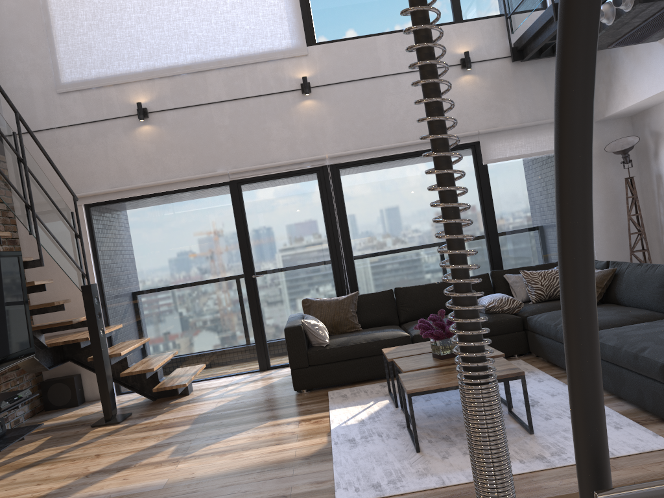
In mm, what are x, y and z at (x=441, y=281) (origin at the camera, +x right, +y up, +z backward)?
(1083, -235, -5666)

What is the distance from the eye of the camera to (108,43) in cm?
597

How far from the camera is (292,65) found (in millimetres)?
6024

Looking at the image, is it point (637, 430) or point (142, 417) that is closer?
point (637, 430)

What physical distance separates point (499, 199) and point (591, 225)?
627cm

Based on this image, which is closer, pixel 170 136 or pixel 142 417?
pixel 142 417

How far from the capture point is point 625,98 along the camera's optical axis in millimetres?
5465

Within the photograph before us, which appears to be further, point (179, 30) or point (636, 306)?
point (179, 30)

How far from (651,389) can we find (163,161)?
191 inches

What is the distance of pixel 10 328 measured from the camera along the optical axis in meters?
3.84

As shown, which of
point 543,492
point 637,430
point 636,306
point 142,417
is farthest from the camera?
point 142,417

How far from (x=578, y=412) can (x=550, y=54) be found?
6618 millimetres

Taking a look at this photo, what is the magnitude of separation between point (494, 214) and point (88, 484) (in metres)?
4.57

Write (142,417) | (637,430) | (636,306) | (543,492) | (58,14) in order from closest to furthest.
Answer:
(543,492)
(637,430)
(636,306)
(142,417)
(58,14)

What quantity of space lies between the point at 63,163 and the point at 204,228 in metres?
1.58

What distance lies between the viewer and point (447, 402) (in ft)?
13.0

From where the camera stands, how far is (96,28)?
19.5 feet

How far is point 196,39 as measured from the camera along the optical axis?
5986mm

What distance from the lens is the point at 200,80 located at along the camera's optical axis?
6.01 meters

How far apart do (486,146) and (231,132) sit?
106 inches

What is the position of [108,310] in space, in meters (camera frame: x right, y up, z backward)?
(-2.37, -0.56, -6.09)

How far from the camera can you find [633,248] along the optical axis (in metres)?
5.90

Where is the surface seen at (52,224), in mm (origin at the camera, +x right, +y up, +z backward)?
(-2263, 274, -4661)
